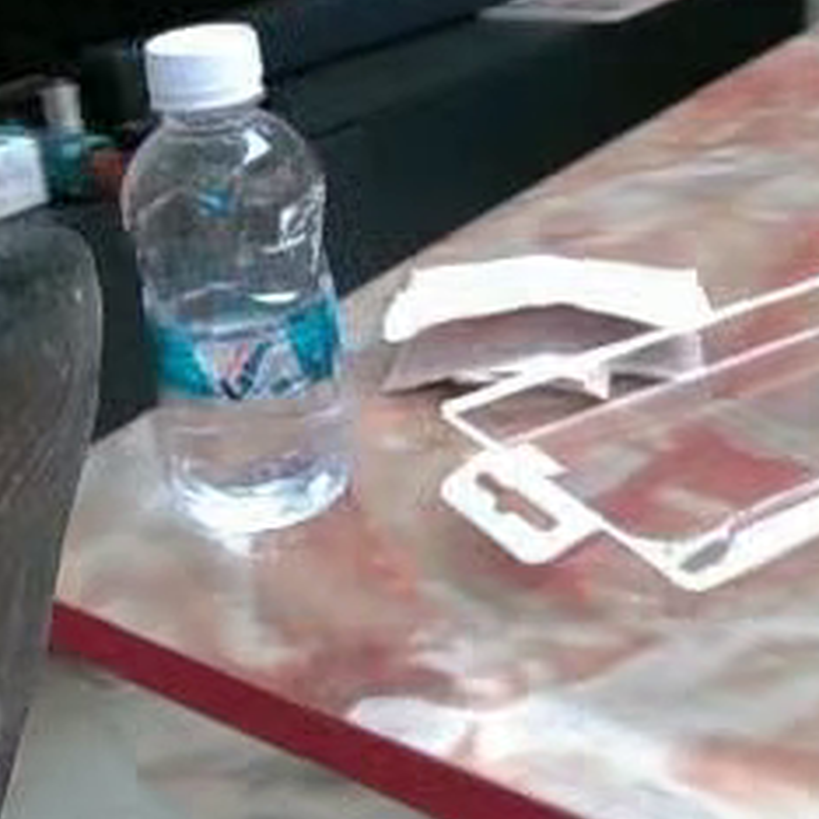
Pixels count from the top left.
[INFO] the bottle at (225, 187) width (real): 0.05 meters
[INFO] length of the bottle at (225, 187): 0.13 meters
